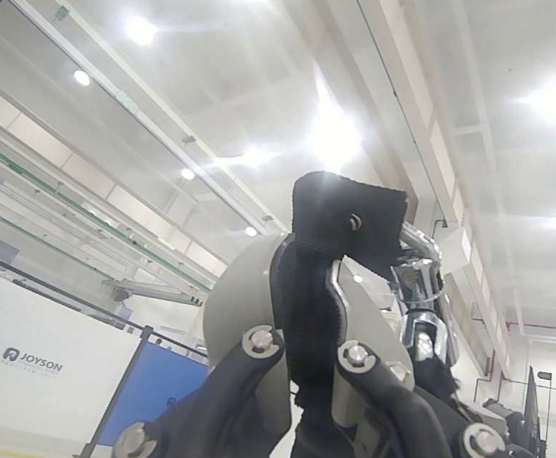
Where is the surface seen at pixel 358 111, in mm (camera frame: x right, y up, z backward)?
(1046, 1525, -4601)

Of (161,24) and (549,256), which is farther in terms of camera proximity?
(549,256)

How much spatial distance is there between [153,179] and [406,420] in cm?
622.9

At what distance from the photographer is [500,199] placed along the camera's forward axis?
504.5 centimetres

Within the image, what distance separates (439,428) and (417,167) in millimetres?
5448

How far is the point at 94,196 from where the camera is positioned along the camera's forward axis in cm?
583.7

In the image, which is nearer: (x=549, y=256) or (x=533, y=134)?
(x=533, y=134)

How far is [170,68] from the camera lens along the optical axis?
458.3cm

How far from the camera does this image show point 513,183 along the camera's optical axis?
15.593 ft

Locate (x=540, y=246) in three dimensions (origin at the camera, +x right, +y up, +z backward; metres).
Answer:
(4.447, -0.264, -5.379)

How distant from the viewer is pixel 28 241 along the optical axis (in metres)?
5.618

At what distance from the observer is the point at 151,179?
19.288 feet

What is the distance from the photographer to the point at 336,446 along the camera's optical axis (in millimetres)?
111

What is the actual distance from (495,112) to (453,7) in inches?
53.25

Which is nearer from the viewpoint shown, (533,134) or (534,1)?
(534,1)

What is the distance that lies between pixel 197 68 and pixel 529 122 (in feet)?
13.523

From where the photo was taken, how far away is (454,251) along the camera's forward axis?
219.76 inches
